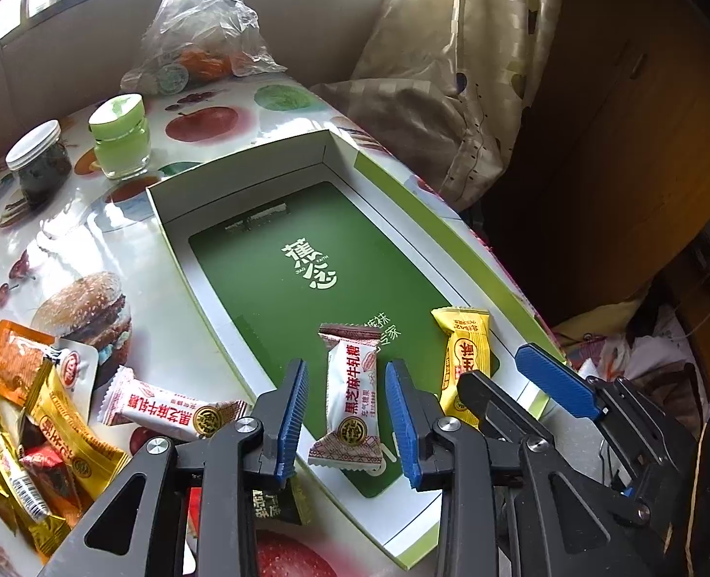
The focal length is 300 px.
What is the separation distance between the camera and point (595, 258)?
623 millimetres

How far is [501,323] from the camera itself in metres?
0.178

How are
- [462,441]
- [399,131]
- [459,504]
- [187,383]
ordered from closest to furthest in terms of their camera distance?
[459,504] < [462,441] < [187,383] < [399,131]

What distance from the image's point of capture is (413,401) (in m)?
0.090

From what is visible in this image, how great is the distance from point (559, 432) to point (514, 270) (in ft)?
2.614

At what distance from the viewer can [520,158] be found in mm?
586

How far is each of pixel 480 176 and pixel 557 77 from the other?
36.1 cm

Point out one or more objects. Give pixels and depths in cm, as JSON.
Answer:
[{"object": "white candy", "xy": [349, 403], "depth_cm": 12.6}, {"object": "yellow candy", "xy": [466, 360], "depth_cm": 15.0}, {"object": "green box", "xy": [269, 277], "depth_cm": 17.3}]

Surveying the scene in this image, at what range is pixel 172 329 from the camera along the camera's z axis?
14.4cm

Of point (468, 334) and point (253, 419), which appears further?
point (468, 334)

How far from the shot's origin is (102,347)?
0.124 metres

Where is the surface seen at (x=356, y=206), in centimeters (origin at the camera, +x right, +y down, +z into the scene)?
(0.1, -6.1, 22.0)

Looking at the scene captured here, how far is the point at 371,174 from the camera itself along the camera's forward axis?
20.8 centimetres

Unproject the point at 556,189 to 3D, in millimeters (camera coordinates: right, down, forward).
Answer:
(567, -277, 670)

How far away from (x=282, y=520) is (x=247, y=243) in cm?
15.9

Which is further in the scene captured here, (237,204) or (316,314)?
(237,204)

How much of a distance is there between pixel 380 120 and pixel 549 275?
26.45 inches

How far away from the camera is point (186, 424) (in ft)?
0.344
